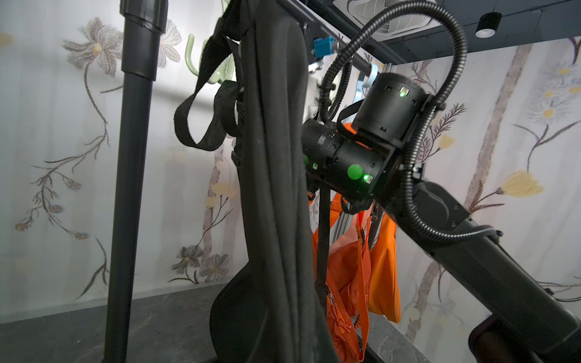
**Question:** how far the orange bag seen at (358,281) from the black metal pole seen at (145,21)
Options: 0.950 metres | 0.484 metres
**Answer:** 0.484 metres

